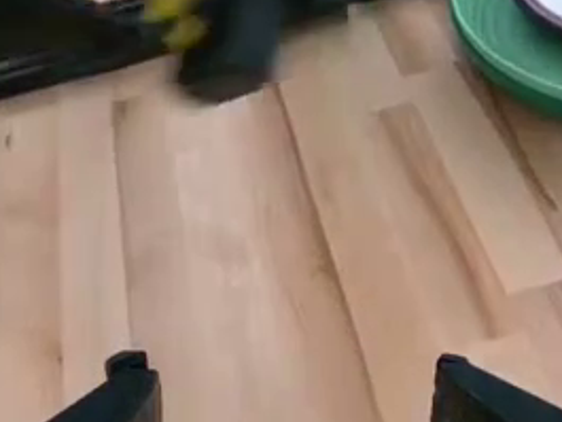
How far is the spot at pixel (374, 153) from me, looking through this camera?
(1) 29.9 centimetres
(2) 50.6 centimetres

(2) 50.6 centimetres

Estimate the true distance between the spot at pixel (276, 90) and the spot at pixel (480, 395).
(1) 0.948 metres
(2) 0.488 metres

(2) 0.488 metres

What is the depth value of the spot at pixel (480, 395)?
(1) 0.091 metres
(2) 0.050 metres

(1) 0.091 metres

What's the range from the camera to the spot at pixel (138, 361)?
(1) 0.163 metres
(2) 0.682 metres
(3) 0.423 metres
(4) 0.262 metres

(3) 0.423 metres

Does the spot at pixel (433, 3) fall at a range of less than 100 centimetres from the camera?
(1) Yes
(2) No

(1) Yes

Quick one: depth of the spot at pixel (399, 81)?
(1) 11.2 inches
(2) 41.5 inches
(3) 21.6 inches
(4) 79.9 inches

(3) 21.6 inches

